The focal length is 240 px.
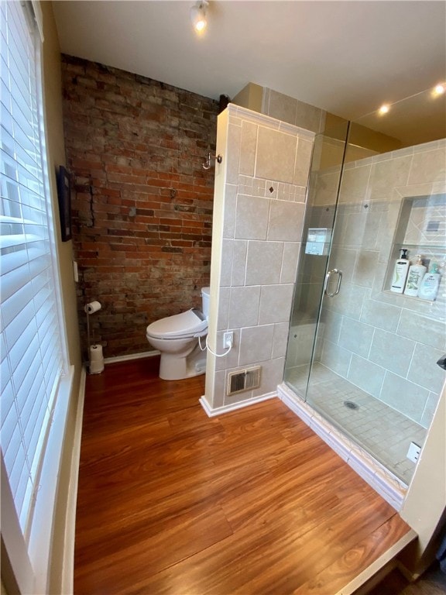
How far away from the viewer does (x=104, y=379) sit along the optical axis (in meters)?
2.07

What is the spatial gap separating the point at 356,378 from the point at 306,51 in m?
2.45

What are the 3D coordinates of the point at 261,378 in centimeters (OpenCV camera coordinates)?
(29, 62, 184)

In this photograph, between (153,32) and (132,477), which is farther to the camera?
(153,32)

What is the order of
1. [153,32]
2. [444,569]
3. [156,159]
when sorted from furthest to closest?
1. [156,159]
2. [153,32]
3. [444,569]

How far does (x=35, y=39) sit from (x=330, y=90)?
202cm

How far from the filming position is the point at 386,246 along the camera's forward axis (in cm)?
191

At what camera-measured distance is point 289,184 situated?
1546 millimetres

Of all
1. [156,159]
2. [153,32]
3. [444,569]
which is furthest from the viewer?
[156,159]

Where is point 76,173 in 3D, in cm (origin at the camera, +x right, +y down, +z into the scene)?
(-117, -98, 191)

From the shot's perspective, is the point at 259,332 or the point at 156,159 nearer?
the point at 259,332

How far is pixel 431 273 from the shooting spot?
168 centimetres

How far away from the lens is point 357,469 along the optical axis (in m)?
1.36

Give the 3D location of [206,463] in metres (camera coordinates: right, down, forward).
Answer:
(-0.09, 0.93, 1.36)

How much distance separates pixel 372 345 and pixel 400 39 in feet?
6.71

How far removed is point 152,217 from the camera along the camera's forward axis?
222 centimetres

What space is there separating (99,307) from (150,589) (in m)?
1.74

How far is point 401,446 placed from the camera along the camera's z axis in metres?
1.48

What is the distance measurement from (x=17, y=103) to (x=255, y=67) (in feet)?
5.54

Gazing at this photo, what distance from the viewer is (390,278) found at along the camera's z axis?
1.92 metres

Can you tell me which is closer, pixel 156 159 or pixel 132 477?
pixel 132 477

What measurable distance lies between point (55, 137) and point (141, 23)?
861 millimetres

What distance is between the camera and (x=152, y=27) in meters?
1.47
